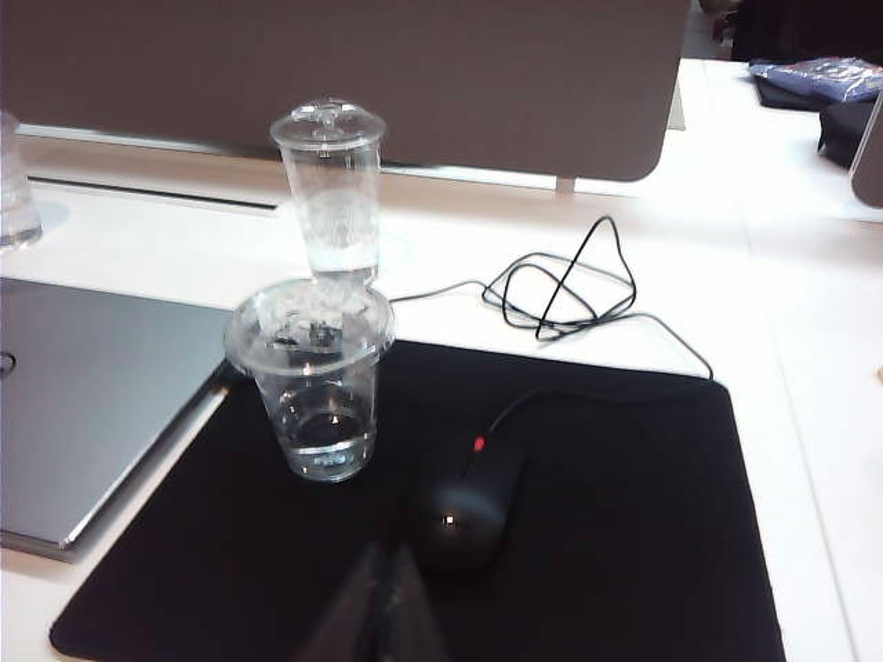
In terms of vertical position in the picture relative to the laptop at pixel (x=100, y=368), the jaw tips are further down.
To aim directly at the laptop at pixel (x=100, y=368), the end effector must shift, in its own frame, down.
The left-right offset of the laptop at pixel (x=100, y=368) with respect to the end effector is 25.6 cm to the left.
